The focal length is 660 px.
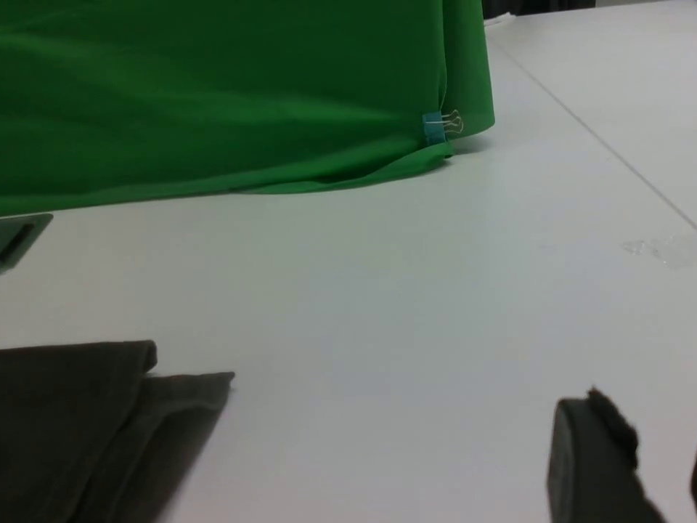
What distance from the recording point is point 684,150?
0.626 meters

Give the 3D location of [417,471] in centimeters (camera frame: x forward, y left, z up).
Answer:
(32.6, -3.5, -10.5)

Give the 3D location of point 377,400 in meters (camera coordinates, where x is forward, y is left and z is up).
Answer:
(0.377, -0.016, -0.080)

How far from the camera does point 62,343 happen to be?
437 millimetres

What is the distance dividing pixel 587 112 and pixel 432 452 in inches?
21.93

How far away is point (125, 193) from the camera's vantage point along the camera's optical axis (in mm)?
674

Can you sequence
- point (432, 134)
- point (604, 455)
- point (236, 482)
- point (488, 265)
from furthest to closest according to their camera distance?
point (432, 134), point (488, 265), point (236, 482), point (604, 455)

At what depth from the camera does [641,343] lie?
1.268ft

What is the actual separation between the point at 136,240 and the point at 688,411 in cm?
46.2

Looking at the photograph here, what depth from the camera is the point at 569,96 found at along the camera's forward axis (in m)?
0.817

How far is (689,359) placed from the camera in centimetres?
36.8

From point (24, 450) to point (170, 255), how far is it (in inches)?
9.23

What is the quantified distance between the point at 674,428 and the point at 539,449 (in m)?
0.071

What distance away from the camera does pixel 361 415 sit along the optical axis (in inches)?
14.47

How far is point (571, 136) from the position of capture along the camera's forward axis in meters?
0.695

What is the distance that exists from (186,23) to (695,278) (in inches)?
18.51

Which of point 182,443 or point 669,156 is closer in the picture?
point 182,443

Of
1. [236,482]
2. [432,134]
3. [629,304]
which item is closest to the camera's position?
[236,482]

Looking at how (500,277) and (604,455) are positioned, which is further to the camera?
(500,277)

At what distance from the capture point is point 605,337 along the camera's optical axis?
39.5 centimetres

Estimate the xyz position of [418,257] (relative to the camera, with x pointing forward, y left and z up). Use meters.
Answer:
(0.511, -0.055, 0.003)

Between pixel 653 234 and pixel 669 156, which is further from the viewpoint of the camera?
pixel 669 156

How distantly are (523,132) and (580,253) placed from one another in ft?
0.902
